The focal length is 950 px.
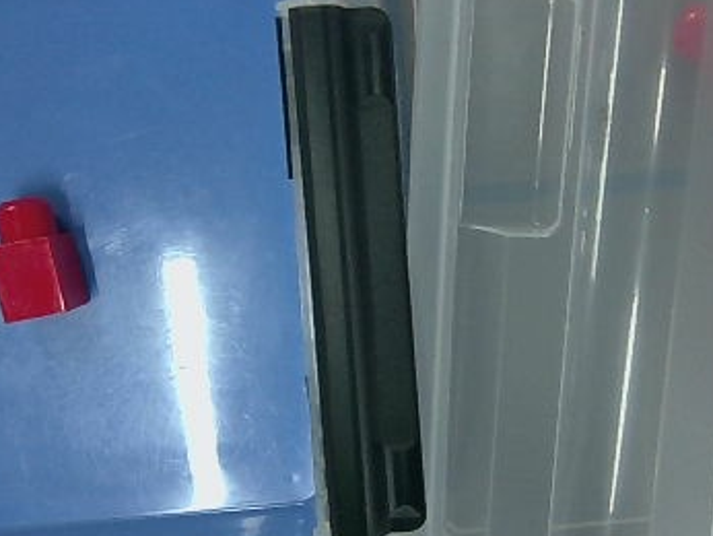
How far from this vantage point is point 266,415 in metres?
0.488

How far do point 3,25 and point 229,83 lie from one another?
0.366 ft

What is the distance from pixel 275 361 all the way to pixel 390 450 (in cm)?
17.4

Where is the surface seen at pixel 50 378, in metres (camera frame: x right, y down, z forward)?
(-0.153, 0.055, 0.490)

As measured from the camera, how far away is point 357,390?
0.314 meters

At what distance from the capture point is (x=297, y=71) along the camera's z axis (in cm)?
30.5

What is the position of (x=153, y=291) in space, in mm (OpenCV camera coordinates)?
(-101, 12, 484)

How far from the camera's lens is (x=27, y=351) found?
1.604 ft

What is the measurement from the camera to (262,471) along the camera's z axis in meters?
0.492

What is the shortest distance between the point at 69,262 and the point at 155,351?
2.39 inches

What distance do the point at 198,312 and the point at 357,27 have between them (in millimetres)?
218

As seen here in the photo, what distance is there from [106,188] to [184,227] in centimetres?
4.3

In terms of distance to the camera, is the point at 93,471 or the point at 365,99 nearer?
the point at 365,99

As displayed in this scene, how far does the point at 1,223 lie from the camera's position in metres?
0.465

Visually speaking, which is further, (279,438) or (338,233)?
(279,438)

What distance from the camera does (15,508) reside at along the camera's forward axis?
0.498m

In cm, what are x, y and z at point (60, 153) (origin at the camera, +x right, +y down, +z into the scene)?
(-14.5, -5.6, 47.8)

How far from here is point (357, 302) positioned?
31.3cm

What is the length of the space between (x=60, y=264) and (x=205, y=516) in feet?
0.482

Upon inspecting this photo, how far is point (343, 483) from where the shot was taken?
0.315 meters

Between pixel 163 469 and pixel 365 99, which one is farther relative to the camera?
pixel 163 469
